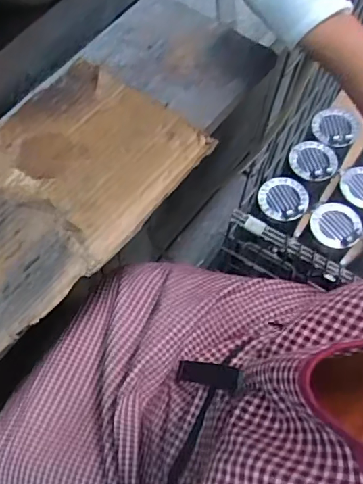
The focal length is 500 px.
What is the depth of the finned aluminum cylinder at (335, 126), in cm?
92.9
